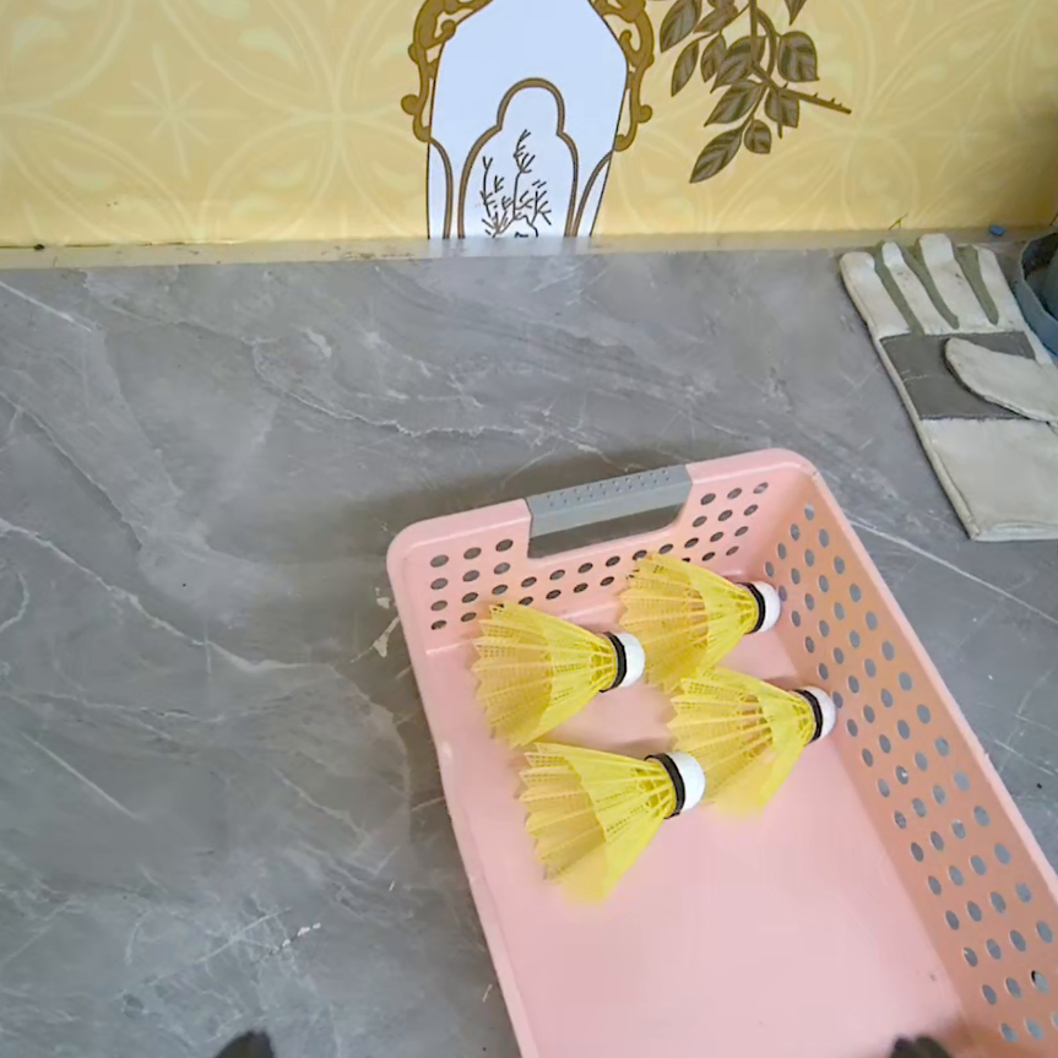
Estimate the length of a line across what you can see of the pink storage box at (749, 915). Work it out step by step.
Physical size ≈ 21.9 cm
Opposite edges: (503, 989), (1027, 832)
Apparent size = √((1027 - 503)² + (989 - 832)²) = 547 px
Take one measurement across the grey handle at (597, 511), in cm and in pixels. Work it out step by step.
Physical size ≈ 7.7 cm
Opposite edges: (531, 528), (690, 489)
Apparent size = √((690 - 531)² + (528 - 489)²) = 164 px
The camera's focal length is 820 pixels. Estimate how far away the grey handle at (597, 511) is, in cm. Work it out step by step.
Distance from the camera = focal length · physical size / apparent size = 820 · 7.7 / 164 = 38.5 cm
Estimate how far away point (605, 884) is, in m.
0.329
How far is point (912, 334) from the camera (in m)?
0.580
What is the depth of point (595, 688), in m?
0.385
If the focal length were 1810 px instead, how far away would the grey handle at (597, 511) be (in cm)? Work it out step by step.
Distance from the camera = focal length · physical size / apparent size = 1810 · 7.7 / 164 = 85.0 cm
